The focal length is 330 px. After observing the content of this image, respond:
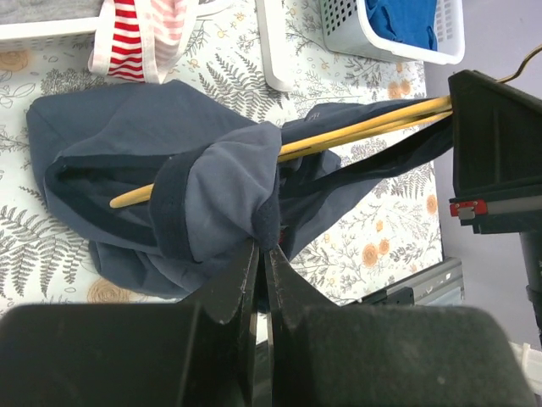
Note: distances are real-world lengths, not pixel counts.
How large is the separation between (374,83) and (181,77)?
0.357 m

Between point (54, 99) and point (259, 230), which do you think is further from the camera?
point (54, 99)

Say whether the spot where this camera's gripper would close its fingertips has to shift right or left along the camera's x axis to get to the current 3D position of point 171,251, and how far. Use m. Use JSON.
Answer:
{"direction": "left", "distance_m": 0.044}

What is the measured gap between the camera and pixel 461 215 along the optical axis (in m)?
0.185

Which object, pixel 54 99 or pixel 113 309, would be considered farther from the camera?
pixel 54 99

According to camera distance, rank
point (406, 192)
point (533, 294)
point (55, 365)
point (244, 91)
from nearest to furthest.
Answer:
1. point (55, 365)
2. point (533, 294)
3. point (244, 91)
4. point (406, 192)

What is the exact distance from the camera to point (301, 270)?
1.568ft

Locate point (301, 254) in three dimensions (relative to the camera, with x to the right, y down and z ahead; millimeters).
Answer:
(53, 69, 478)

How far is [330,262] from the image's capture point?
1.677 feet

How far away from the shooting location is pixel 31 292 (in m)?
0.298

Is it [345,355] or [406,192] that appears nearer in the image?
[345,355]

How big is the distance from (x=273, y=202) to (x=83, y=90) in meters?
0.270

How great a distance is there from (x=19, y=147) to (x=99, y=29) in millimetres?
132

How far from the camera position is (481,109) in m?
0.195

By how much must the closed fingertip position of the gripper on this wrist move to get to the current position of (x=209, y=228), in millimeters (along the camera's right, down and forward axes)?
(-24, -8, 2)

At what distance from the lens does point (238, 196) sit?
0.463ft

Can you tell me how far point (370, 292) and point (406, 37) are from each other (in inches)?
16.12

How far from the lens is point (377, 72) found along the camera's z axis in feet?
1.921

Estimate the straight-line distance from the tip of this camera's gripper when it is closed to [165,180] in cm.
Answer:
5.4

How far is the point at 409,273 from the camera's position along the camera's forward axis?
0.628m

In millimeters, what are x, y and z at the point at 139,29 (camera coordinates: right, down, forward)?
(-96, -136, 253)

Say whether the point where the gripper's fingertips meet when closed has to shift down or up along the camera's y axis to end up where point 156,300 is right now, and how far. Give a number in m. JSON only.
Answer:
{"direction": "down", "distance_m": 0.082}

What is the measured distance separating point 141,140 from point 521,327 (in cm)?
76.6

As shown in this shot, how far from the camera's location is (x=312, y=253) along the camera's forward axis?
0.490m

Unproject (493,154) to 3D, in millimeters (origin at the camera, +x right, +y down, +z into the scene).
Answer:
(131, -30, 188)

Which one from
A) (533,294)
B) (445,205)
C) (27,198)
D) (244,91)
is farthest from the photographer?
(445,205)
